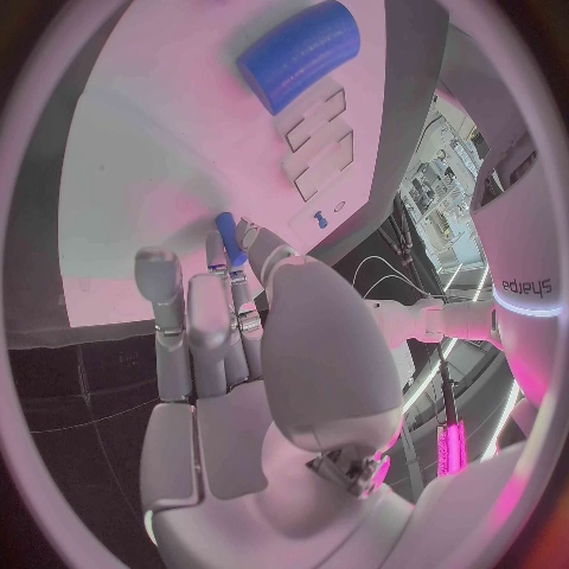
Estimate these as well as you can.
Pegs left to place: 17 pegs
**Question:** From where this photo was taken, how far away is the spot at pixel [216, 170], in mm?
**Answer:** 103

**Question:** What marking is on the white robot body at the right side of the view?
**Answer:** It has the word "sharpa" on it, which appears upside down.

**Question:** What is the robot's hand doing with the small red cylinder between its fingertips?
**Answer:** The small cylinder at its fingertips is blue, not red, and the hand appears to be gripping it.

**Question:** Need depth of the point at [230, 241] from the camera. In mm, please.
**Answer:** 127

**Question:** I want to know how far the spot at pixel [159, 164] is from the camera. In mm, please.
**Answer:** 74

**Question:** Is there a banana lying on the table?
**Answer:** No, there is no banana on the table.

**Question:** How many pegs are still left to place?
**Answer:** There are 17 pegs left to place.

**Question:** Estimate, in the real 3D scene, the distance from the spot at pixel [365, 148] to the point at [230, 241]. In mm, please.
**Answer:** 193

